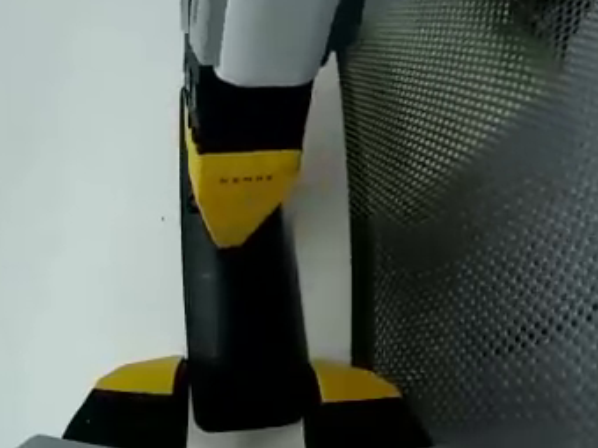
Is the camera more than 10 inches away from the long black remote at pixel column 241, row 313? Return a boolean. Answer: False
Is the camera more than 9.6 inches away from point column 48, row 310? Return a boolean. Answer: False
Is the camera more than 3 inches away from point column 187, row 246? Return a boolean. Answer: True
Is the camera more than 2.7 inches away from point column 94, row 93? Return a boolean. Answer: True
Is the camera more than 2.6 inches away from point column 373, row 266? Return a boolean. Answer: True
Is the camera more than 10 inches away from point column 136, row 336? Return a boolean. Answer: False
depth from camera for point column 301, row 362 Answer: 5.1 inches.
